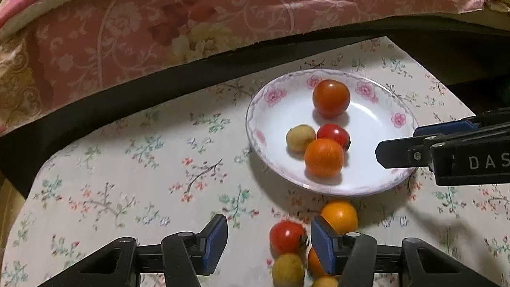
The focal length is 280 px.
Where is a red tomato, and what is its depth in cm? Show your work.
Position in the image: (329, 130)
Endpoints: (319, 128), (350, 141)
Span in pixels = sqrt((350 - 319)**2 + (141 - 128)**2) = 34 px
Actual span ~ 3.3 cm
Distance = focal length * actual span / span in pixels = 280 * 3.3 / 34 = 27.2 cm
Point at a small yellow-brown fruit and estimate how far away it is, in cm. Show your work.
Position in the image: (303, 134)
Endpoints: (289, 149), (309, 126)
Span in pixels = sqrt((309 - 289)**2 + (149 - 126)**2) = 30 px
Actual span ~ 3.0 cm
Distance = focal length * actual span / span in pixels = 280 * 3.0 / 30 = 28.0 cm
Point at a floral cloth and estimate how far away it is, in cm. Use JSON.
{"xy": [152, 175], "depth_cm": 26.3}
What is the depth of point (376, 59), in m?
0.394
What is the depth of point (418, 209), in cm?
23.8
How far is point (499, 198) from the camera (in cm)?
23.6
